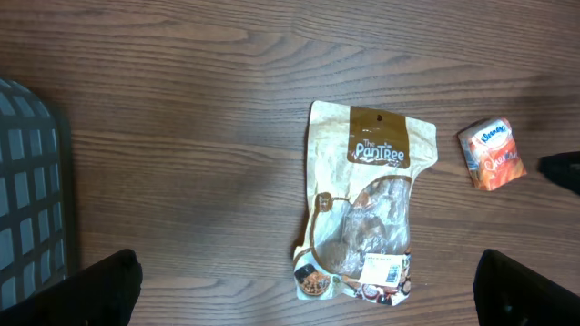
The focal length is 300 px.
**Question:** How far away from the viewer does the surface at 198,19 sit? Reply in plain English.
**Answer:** Close to 30.9 centimeters.

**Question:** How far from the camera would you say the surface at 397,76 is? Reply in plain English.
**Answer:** Around 34.1 centimeters.

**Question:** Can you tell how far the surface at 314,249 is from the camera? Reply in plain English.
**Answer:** The camera is 33.6 centimeters from the surface at 314,249.

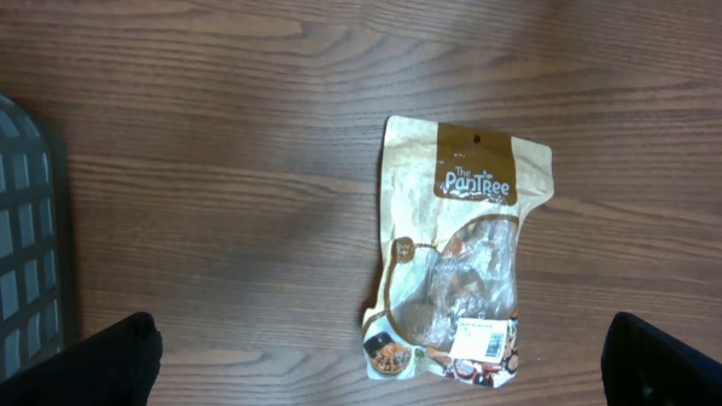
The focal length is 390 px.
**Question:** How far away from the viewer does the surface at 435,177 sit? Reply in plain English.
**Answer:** Close to 32.3 centimeters.

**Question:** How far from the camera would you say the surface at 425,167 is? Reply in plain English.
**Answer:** Around 32.3 centimeters.

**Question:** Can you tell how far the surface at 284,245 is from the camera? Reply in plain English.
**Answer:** The camera is 33.8 centimeters from the surface at 284,245.

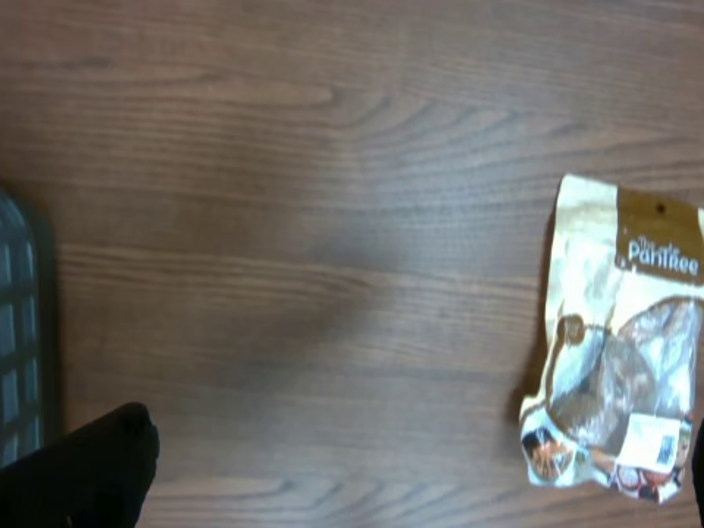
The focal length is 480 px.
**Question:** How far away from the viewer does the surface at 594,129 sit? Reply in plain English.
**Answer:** Close to 33.5 centimeters.

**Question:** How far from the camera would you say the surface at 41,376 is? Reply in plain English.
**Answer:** Around 32.4 centimeters.

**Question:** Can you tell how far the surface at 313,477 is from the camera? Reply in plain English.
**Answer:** The camera is 35.6 centimeters from the surface at 313,477.

